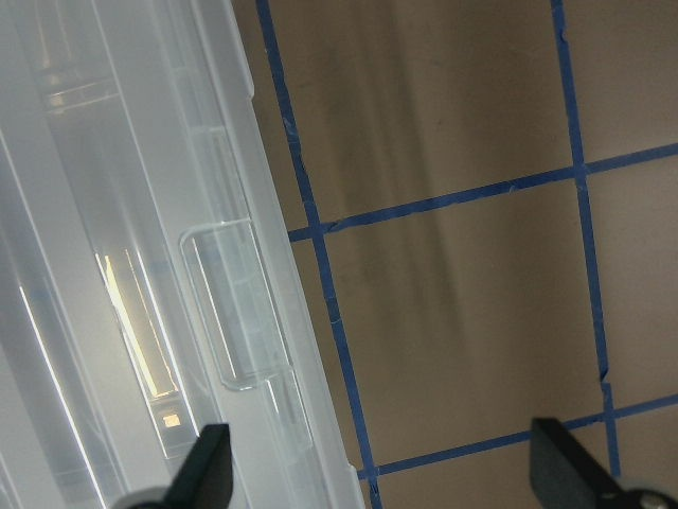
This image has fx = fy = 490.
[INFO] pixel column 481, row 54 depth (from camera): 41.2 centimetres
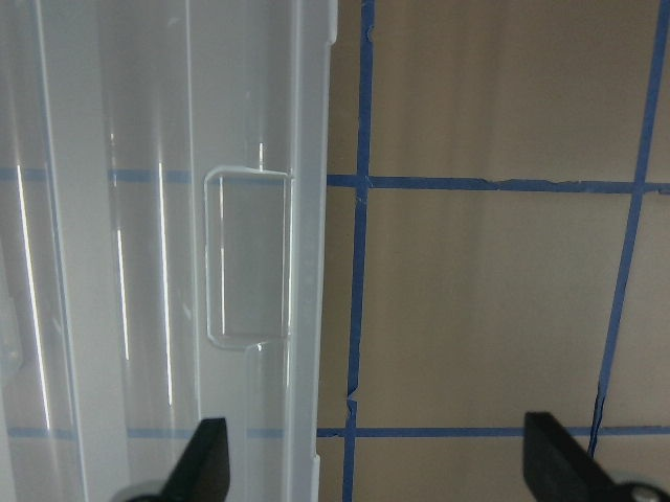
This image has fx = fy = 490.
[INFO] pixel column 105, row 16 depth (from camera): 36.9 centimetres
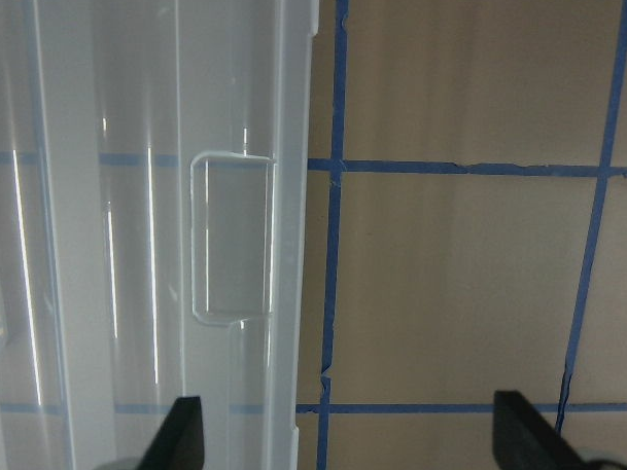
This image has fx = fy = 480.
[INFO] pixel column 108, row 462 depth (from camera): 47.7 centimetres
